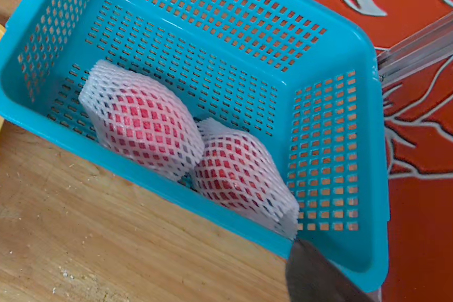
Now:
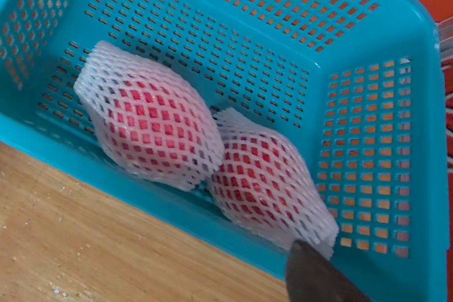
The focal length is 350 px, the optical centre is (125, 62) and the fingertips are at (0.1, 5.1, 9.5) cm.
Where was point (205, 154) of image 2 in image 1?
[188, 148]
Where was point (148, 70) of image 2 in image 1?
[139, 81]
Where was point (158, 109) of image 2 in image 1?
[148, 110]
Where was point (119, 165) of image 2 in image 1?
[117, 161]
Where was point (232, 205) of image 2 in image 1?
[212, 193]
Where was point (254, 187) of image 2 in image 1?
[230, 176]
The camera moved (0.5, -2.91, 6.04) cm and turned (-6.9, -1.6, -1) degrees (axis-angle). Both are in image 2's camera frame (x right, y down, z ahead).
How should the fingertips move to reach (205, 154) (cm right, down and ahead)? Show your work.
In image 1: (188, 148)
Lens distortion: small
Without the rotation = (188, 148) rotated by (6.9, 1.6, 1) degrees = (196, 106)
Shift in y = 106 - 154 = -48 px
Pixels from centre = 106 - 62 = 44 px
Depth = (focal length * move down - pixels from centre * move ahead) / shift = (350 * (-2.91) - 44 * 6.04) / (-48) = (-1018.5 - 265.76) / (-48) = -1284.26 / (-48) = 26.8 cm
Right of the camera ≈ 6.2 cm
Down from the camera ≈ 6.6 cm
Offset = (right, down, depth) - fingertips = (6.2, 6.6, 26.8) - (0.1, 5.1, 9.5) = (6.1, 1.5, 17.3) cm
Would closing now pinch that exact spot? no
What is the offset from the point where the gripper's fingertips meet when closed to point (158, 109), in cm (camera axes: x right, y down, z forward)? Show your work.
In image 1: (148, 110)
Lens distortion: small
Without the rotation = (148, 110) rotated by (6.9, 1.6, 1) degrees = (157, 68)
Shift in y = 68 - 109 = -41 px
Pixels from centre = 68 - 62 = 6 px
Depth = (focal length * move down - pixels from centre * move ahead) / shift = (350 * (-2.91) - 6 * 6.04) / (-41) = (-1018.5 - 36.24) / (-41) = -1054.74 / (-41) = 25.7 cm
Right of the camera ≈ 2.4 cm
Down from the camera ≈ 3.3 cm
Offset = (right, down, depth) - fingertips = (2.4, 3.3, 25.7) - (0.1, 5.1, 9.5) = (2.3, -1.8, 16.2) cm
Would closing now pinch that exact spot? no
